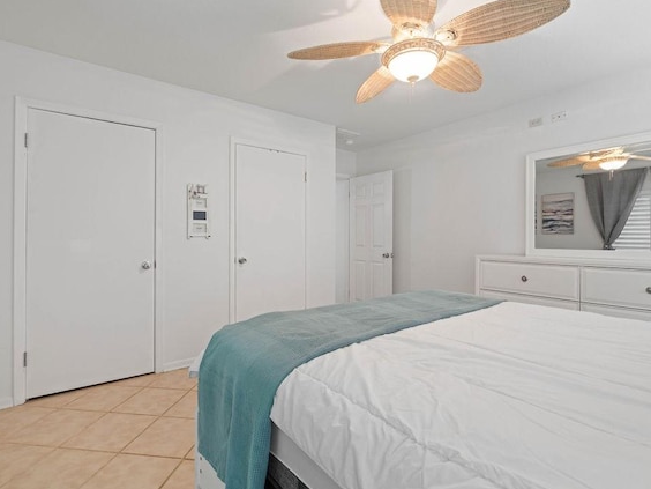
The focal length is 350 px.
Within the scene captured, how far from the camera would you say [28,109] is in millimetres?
2368

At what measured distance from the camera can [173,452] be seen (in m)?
1.83

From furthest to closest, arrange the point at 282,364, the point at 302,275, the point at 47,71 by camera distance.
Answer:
the point at 302,275 > the point at 47,71 > the point at 282,364

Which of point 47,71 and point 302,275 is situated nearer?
point 47,71

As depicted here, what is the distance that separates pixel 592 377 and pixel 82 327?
3.00m

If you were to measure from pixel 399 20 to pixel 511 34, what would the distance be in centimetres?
52

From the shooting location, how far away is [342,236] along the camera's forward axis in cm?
525

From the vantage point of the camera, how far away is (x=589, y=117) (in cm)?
293

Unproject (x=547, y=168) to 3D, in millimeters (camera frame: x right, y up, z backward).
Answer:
(1980, 680, -3165)

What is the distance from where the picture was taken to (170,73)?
108 inches

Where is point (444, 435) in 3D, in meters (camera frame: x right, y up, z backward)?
(0.24, -0.38, -0.71)

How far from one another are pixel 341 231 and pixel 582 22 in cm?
357

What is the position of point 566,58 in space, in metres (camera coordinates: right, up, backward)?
(1.71, 1.32, -2.53)

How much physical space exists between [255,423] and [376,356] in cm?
42

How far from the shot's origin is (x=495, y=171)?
356cm

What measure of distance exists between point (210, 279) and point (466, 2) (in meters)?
2.73

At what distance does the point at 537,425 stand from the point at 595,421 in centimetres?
13

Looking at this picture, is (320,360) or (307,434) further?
(320,360)

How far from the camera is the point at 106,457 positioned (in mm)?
1782

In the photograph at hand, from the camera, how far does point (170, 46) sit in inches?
92.8

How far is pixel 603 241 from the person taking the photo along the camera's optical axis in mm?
2827

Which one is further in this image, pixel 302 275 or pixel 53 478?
pixel 302 275

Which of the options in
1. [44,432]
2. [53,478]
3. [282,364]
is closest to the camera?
[282,364]
